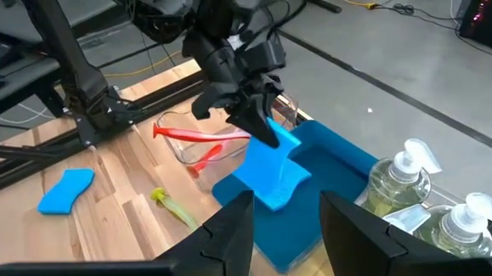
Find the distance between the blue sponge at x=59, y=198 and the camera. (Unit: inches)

The estimated depth of the blue sponge at x=59, y=198 from the camera is 21.8 inches.

